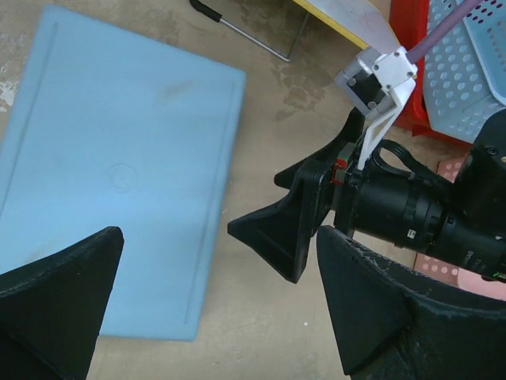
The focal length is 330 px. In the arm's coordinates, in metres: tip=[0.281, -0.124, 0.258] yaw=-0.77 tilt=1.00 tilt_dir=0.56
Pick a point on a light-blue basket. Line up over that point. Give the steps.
Light-blue basket: at (465, 67)
Going straight down, the gripper lands at: (164, 226)
Offset right in the picture ≈ 0.334 m
Offset up in the picture ≈ 0.181 m
Picture right, in the arm's axes = (cos(yaw), sin(yaw)) = (cos(-0.77), sin(-0.77)) = (0.718, -0.696)
Picture up, in the arm's axes = (-sin(yaw), cos(yaw)) = (0.696, 0.718)
Move = offset right × picture right + offset up × picture up = 0.334 × (0.718, -0.696) + 0.181 × (0.696, 0.718) = (0.366, -0.103) m
Goal = tip + move = (0.281, -0.124) + (0.366, -0.103) = (0.647, -0.227) m
Length of the move = √(0.366² + (-0.103)²) = 0.380 m
Lined up already (within 0.02 m)? 0.380 ≥ 0.02, so no
